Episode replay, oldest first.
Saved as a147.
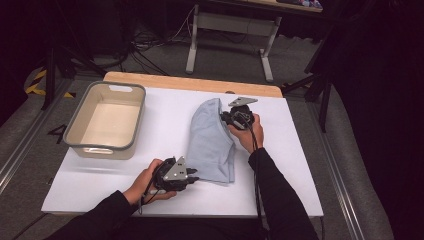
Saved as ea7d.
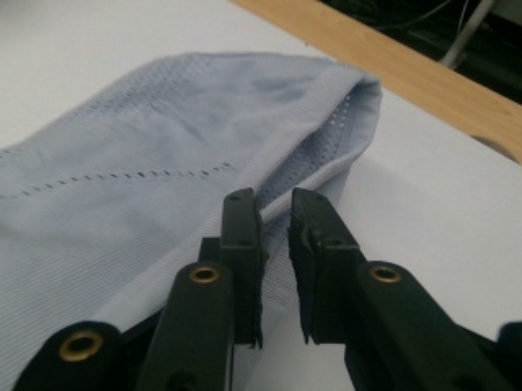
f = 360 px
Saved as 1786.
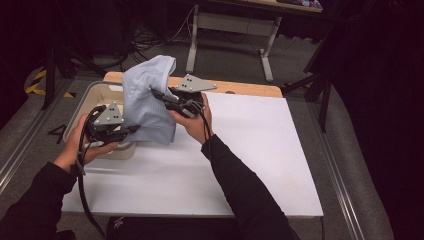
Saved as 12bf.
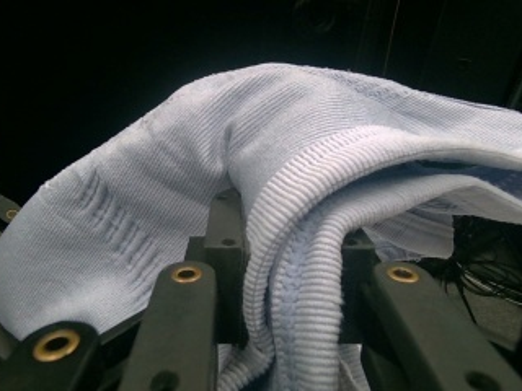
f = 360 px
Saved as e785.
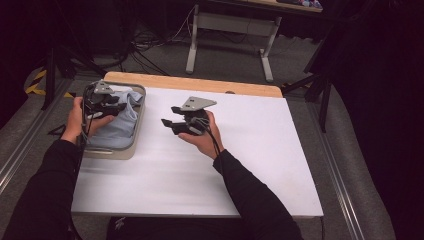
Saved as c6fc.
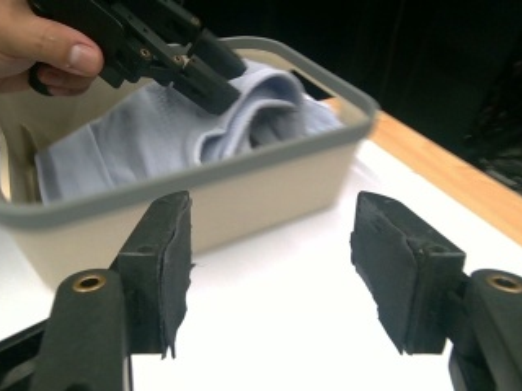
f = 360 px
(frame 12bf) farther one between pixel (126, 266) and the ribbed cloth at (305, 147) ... pixel (126, 266)
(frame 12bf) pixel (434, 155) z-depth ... 0.09 metres
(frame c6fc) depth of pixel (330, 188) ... 0.30 metres
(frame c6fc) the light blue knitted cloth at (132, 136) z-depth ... 0.28 metres
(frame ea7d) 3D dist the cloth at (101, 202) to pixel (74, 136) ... 0.05 metres
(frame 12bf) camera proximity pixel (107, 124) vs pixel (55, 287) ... pixel (55, 287)
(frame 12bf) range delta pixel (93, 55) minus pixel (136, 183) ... 0.82 metres
